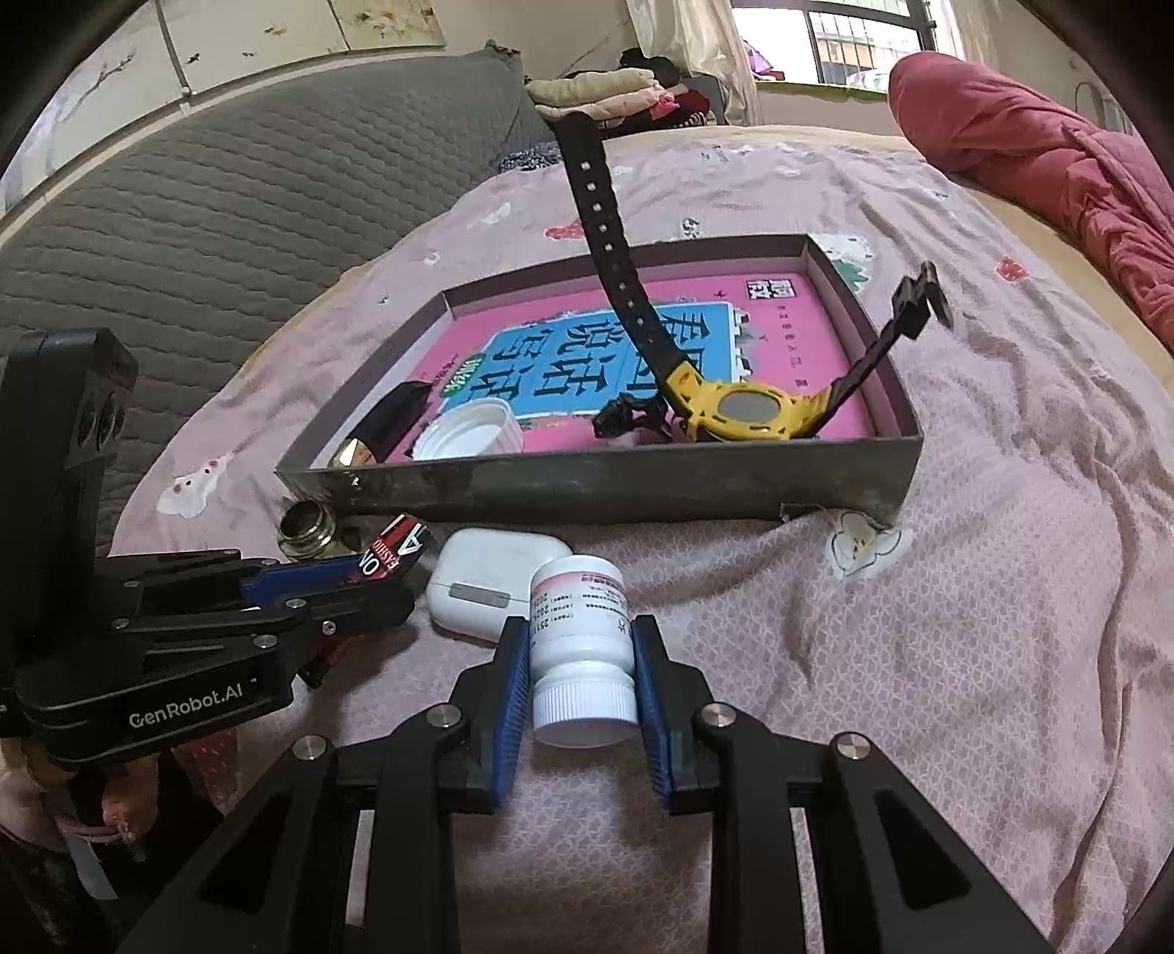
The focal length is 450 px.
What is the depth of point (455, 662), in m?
0.156
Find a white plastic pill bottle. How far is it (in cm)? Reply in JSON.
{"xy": [580, 627], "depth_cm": 10.5}
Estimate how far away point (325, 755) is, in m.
0.061
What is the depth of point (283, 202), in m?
0.556
